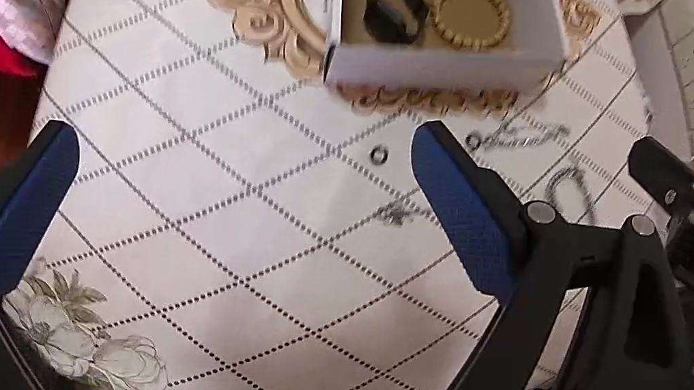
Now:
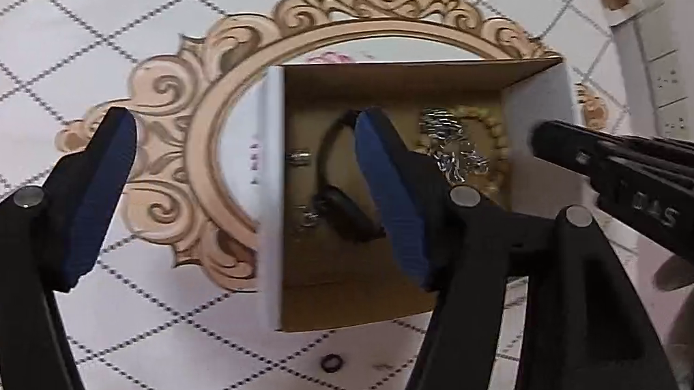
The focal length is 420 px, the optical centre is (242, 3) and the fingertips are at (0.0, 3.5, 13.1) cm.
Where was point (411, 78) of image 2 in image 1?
out of view
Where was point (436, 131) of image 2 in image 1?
out of view
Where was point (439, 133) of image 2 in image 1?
out of view
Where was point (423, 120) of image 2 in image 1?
out of view
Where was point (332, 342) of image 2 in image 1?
[381, 135]
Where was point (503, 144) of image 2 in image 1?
[504, 17]
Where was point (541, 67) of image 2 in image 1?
out of view
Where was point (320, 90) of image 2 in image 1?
out of view
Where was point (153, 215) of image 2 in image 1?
[253, 24]
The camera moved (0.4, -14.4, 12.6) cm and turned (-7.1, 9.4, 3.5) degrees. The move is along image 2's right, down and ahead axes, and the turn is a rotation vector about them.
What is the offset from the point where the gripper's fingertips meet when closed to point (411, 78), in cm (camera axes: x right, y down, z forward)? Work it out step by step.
In image 1: out of view, so can't triangulate
Depth by eye ≈ 20.4 cm
Right of the camera ≈ 8.8 cm
Down from the camera ≈ 3.9 cm
From the fingertips = (right, down, depth) - fingertips = (8.8, 3.9, 20.4) - (0.0, 3.5, 13.1) = (8.8, 0.4, 7.3) cm
Between the fingers? no
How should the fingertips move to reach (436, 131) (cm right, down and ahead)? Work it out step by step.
In image 1: out of view, so can't triangulate
Depth by eye ≈ 23.5 cm
Right of the camera ≈ 12.2 cm
Down from the camera ≈ 8.1 cm
From the fingertips = (right, down, depth) - fingertips = (12.2, 8.1, 23.5) - (0.0, 3.5, 13.1) = (12.2, 4.6, 10.4) cm
Between the fingers? no
